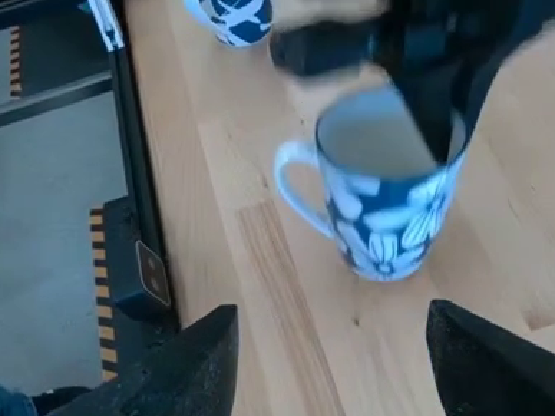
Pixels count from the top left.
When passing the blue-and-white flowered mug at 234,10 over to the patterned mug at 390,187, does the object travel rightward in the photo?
Yes
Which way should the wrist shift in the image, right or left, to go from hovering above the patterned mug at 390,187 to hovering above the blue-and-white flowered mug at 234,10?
Left
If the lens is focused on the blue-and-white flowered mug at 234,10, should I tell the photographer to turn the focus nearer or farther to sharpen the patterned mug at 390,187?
Nearer
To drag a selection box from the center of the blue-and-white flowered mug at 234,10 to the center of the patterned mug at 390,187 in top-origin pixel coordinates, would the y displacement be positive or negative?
Positive
